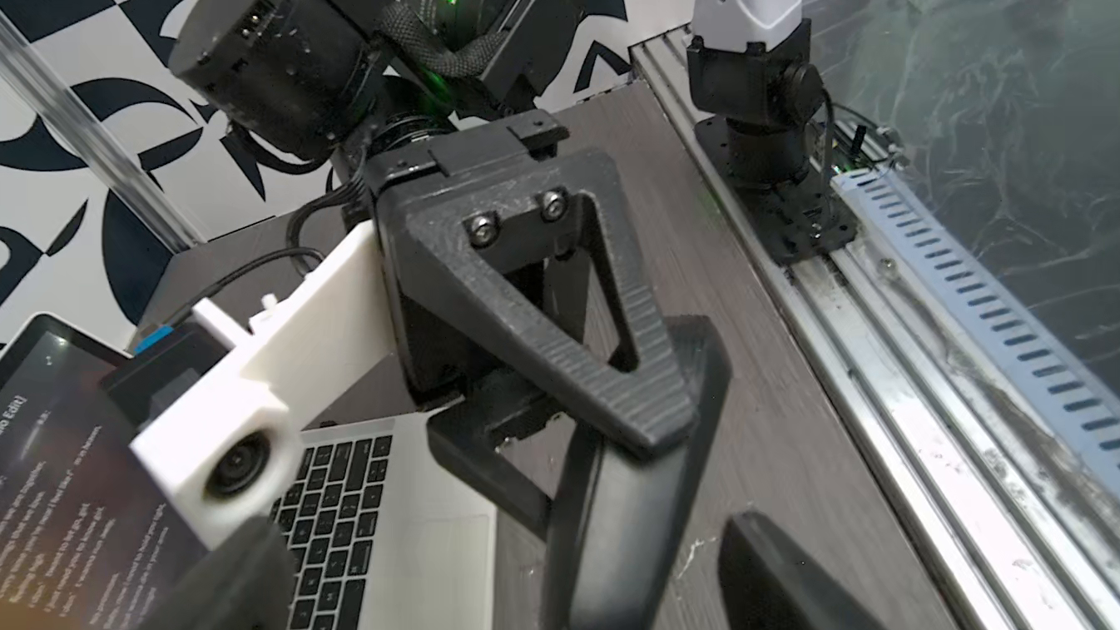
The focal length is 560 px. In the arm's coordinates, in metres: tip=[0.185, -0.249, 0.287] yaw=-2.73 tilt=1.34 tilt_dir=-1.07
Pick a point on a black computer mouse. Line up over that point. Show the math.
Black computer mouse: at (621, 532)
Spot straight below the gripper: (535, 591)
Gap right in the image ≈ 0.019 m
Gap up in the image ≈ 0.006 m
Image right, in the arm's axes = (cos(yaw), sin(yaw)) = (cos(-2.73), sin(-2.73)) = (-0.916, -0.400)
Image up, in the arm's axes = (-sin(yaw), cos(yaw)) = (0.400, -0.916)
Move = gap right * image right + gap up * image up = 0.019 * (-0.916, -0.400) + 0.006 * (0.400, -0.916) = (-0.015, -0.013) m
New position = tip + move = (0.185, -0.249) + (-0.015, -0.013) = (0.170, -0.262) m
Length of the move = sqrt((-0.015)^2 + (-0.013)^2) = 0.01985 m
Lined up before moving (within 0.02 m)? 0.01985 < 0.02, so yes
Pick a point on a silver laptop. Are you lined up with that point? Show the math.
Silver laptop: at (397, 575)
Spot straight below the gripper: (535, 591)
Gap right in the image ≈ -0.175 m
Gap up in the image ≈ 0.105 m
Image right, in the arm's axes = (cos(yaw), sin(yaw)) = (cos(-2.73), sin(-2.73)) = (-0.916, -0.400)
Image up, in the arm's axes = (-sin(yaw), cos(yaw)) = (0.400, -0.916)
Move = gap right * image right + gap up * image up = -0.175 * (-0.916, -0.400) + 0.105 * (0.400, -0.916) = (0.202, -0.026) m
New position = tip + move = (0.185, -0.249) + (0.202, -0.026) = (0.387, -0.275) m
Length of the move = sqrt(0.202^2 + (-0.026)^2) = 0.204 m
Lined up (within 0.02 m)? 0.204 >= 0.02, so no
